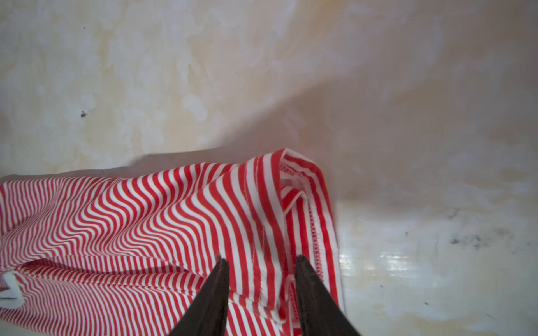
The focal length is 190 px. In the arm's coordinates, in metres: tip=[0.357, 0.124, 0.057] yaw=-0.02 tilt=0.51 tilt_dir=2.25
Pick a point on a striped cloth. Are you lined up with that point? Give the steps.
Striped cloth: pixel (111, 247)
Where the gripper would land: (276, 249)
Error right in the image ≈ -0.184 m
Error up in the image ≈ -0.042 m
Image right, in the arm's axes = (cos(yaw), sin(yaw)) = (cos(-0.02), sin(-0.02)) = (1.000, -0.020)
Image up, in the arm's axes = (-sin(yaw), cos(yaw)) = (0.020, 1.000)
Move = error right × image right + error up × image up = -0.184 × (1.000, -0.020) + (-0.042) × (0.020, 1.000) = (-0.185, -0.038) m
Goal = tip + move = (0.357, 0.124) + (-0.185, -0.038) = (0.172, 0.086) m
Length of the move = √((-0.185)² + (-0.038)²) = 0.189 m
Lined up (within 0.02 m)? 0.189 ≥ 0.02, so no
